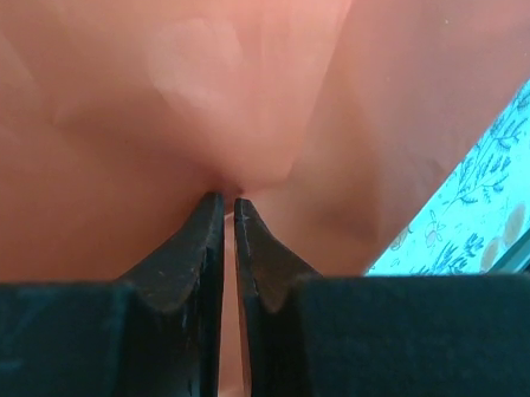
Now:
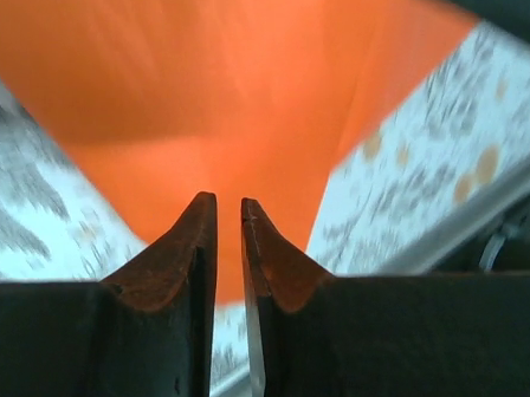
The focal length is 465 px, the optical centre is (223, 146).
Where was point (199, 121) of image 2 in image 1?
hidden
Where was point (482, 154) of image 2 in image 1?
[510, 213]
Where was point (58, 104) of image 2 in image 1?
out of view
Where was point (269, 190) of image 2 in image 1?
hidden
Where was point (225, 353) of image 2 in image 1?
out of view
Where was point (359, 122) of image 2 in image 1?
[393, 223]
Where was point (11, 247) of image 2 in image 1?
out of view
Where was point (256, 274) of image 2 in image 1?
on the gripper
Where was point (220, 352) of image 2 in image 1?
out of view
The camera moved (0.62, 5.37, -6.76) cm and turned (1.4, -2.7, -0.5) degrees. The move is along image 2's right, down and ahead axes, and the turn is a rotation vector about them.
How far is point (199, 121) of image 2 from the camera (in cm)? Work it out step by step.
Same point in image 1: hidden, so can't triangulate
Depth by eye ≈ 19.8 cm
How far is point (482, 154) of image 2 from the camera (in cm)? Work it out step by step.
Same point in image 1: (510, 213)
Lens distortion: small
Without the rotation = (510, 213) rotated by (-1.4, 2.7, 0.5) degrees = (542, 230)
Shift in y = 230 − 154 = 76 px
Pixels from centre = 230 − 146 = 84 px
Depth = (focal length × move down − pixels from centre × move ahead) / shift = (465 × 5.37 − 84 × (-6.76)) / 76 = (2497.05 − (-567.84)) / 76 = 3064.89 / 76 = 40.3 cm
